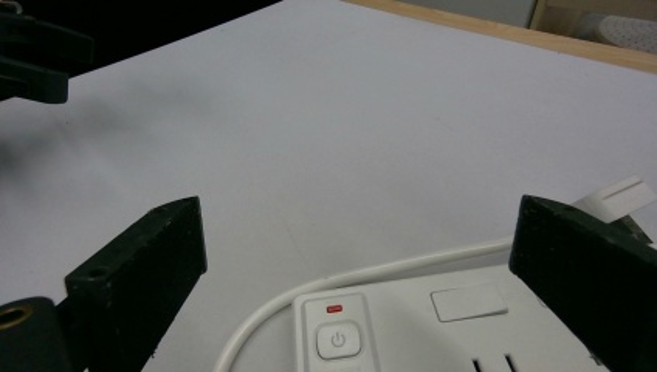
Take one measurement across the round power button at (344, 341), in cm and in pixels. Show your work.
Real size ≈ 1.8 cm
Endpoints: (316, 341), (360, 341)
Size in the image = 360 − 316 = 44 px
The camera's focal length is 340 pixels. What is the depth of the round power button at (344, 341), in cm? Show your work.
Depth = focal length × real size / size in the image = 340 × 1.8 / 44 = 13.9 cm
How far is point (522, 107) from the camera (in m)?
0.282
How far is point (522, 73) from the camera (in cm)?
32.1
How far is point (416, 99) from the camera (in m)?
0.306
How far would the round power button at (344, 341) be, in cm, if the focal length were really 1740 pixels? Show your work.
Depth = focal length × real size / size in the image = 1740 × 1.8 / 44 = 71.2 cm
